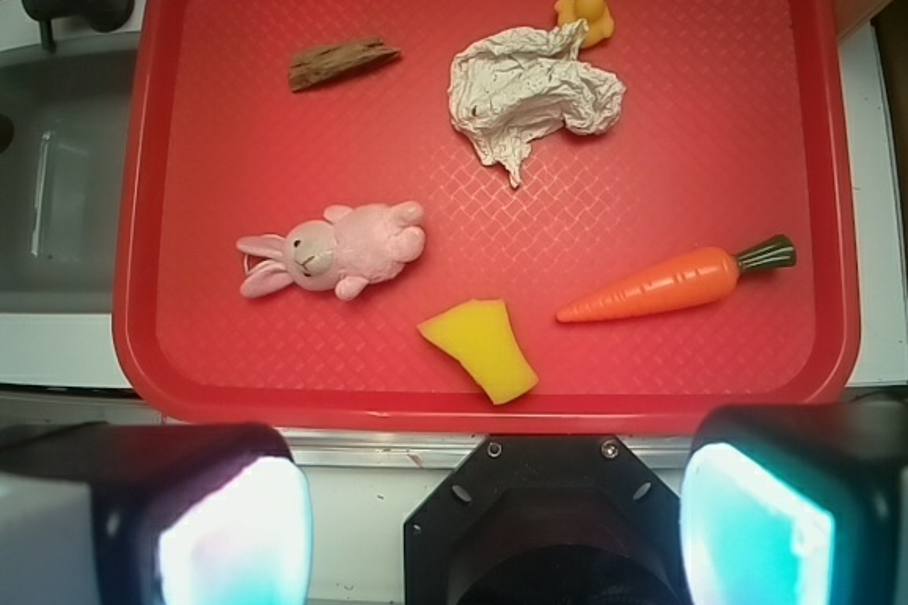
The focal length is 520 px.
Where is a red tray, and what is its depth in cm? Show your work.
Position in the image: (707, 135)
Opposite edges: (127, 165), (848, 176)
Apparent span = sqrt((848 - 127)^2 + (176 - 165)^2) = 721 px
Actual span: about 40.9 cm
Depth = focal length * actual span / apparent span = 520 * 40.9 / 721 = 29.5 cm
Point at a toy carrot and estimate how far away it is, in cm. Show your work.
Position in the image: (670, 286)
Opposite edges: (584, 321), (793, 242)
Apparent span = sqrt((793 - 584)^2 + (321 - 242)^2) = 223 px
Actual span: about 11.9 cm
Depth = focal length * actual span / apparent span = 520 * 11.9 / 223 = 27.7 cm
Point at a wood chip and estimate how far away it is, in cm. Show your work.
Position in the image: (341, 62)
Opposite edges: (287, 75), (387, 45)
Apparent span = sqrt((387 - 287)^2 + (75 - 45)^2) = 104 px
Actual span: about 6.0 cm
Depth = focal length * actual span / apparent span = 520 * 6.0 / 104 = 30.0 cm
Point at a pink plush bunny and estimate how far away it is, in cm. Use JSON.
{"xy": [329, 247], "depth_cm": 26.3}
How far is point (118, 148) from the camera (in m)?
0.312
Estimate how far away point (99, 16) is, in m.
0.299
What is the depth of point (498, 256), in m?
0.287
